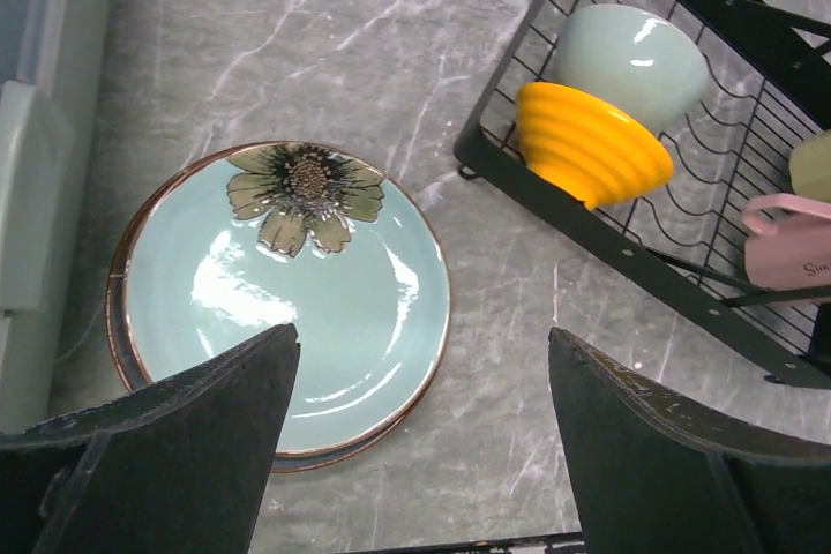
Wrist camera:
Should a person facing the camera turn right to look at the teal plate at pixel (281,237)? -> yes
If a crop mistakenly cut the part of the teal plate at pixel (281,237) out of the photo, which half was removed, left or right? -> left
